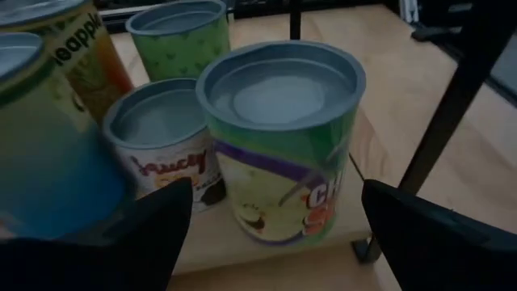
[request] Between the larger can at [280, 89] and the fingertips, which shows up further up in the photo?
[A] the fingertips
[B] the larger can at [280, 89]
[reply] B
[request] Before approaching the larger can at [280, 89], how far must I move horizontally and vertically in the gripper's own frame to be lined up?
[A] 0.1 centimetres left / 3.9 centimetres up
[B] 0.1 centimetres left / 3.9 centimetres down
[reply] A
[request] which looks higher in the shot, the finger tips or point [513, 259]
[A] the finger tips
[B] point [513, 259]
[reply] A
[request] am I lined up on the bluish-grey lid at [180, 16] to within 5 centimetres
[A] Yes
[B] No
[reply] B
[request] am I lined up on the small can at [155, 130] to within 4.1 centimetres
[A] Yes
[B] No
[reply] B
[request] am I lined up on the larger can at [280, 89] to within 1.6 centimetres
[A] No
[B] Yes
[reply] A
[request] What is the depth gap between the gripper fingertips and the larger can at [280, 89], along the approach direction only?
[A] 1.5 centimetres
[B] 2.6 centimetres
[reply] B
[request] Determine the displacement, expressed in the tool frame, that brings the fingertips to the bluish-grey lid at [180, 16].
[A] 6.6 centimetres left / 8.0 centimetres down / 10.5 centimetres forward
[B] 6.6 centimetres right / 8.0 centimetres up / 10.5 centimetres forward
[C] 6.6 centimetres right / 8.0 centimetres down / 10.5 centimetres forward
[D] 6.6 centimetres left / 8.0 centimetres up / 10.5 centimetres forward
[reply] D
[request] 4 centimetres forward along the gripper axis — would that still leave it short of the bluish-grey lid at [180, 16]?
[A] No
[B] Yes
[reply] B
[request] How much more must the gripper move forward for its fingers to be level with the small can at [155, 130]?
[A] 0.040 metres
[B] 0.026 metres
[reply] A
